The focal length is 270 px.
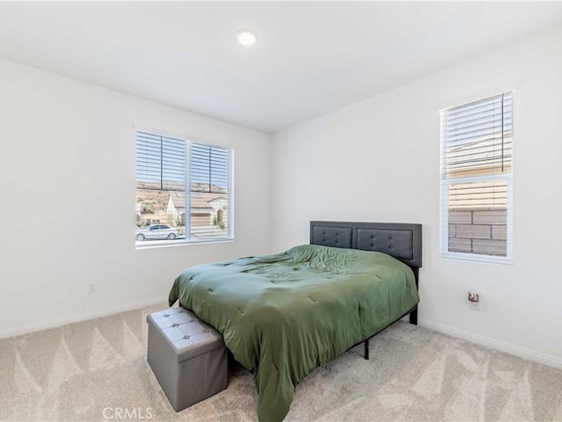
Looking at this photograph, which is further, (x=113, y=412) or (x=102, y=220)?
(x=102, y=220)

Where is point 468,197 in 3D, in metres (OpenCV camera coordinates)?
(1.85, -0.14, 2.66)

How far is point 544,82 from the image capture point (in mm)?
2216

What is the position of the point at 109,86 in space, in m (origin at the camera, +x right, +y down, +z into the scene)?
(-1.99, -1.44, 3.07)

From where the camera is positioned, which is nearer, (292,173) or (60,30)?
(60,30)

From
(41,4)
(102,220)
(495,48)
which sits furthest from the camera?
(102,220)

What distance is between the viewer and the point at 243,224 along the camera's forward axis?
178 inches

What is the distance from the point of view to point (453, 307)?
2.68 metres

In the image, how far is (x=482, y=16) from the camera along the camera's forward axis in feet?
6.61

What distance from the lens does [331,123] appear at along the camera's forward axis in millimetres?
3854

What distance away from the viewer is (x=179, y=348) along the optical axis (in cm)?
162

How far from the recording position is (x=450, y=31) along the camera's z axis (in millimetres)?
2169

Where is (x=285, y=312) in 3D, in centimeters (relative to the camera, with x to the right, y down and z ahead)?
(3, 61, 161)

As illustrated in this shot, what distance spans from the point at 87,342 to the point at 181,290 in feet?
3.26

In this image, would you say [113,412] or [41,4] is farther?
[41,4]

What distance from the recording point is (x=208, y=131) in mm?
4051

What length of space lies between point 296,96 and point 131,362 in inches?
126

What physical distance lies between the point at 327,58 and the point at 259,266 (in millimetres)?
2123

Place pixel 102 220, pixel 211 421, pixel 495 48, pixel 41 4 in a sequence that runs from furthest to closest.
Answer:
pixel 102 220, pixel 495 48, pixel 41 4, pixel 211 421

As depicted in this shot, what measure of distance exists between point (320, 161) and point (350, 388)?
2933 millimetres

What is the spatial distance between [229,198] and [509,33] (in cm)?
371

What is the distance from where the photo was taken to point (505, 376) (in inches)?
78.9

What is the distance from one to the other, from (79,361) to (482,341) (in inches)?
137
